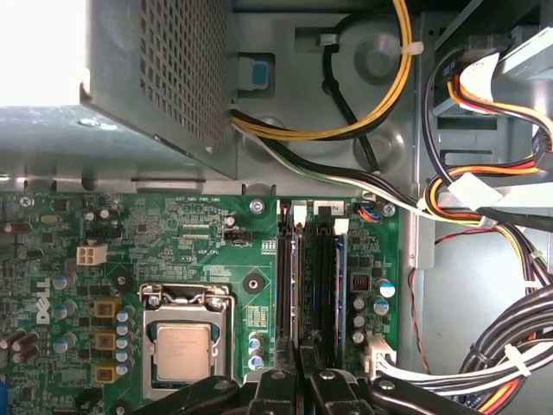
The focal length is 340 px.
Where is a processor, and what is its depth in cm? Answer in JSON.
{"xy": [183, 354], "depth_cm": 18.7}
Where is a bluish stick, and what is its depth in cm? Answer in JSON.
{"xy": [340, 284], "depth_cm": 17.1}
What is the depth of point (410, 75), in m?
0.195
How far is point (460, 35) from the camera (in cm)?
16.1
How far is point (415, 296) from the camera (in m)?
0.197
